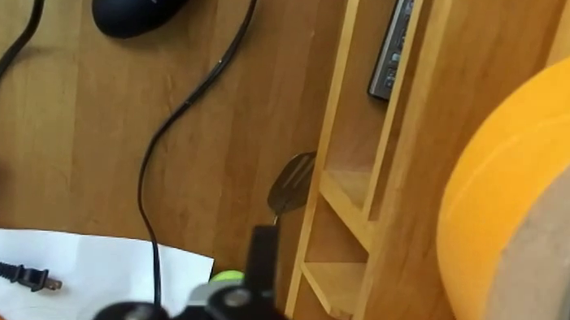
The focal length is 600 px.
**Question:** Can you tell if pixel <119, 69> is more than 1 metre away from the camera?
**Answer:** no

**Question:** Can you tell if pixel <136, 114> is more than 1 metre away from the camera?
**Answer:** no

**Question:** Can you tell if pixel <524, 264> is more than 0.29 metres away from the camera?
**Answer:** no

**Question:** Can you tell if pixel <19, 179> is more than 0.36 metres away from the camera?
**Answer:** yes

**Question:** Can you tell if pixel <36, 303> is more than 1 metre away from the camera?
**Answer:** no

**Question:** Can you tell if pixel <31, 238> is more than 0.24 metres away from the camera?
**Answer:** yes

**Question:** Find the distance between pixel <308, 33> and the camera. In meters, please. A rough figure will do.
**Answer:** 0.58

